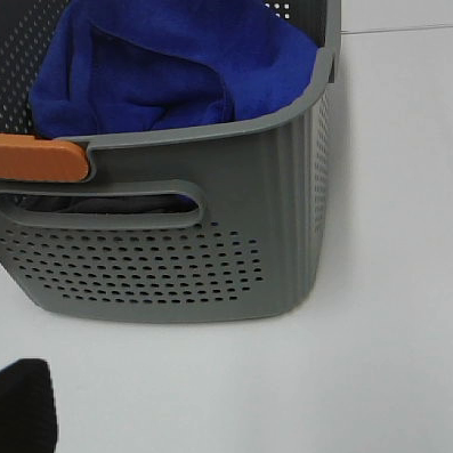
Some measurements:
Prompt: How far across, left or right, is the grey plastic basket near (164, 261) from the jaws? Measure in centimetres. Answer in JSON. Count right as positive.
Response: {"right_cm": -6.8}

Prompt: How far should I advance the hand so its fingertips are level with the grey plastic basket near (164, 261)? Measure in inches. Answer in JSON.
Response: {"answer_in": 9.1}

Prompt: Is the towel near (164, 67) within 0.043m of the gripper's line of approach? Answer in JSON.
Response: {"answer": false}

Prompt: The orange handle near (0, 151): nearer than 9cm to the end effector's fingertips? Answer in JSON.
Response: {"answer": false}

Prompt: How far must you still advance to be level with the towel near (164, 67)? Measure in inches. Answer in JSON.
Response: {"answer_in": 15.0}

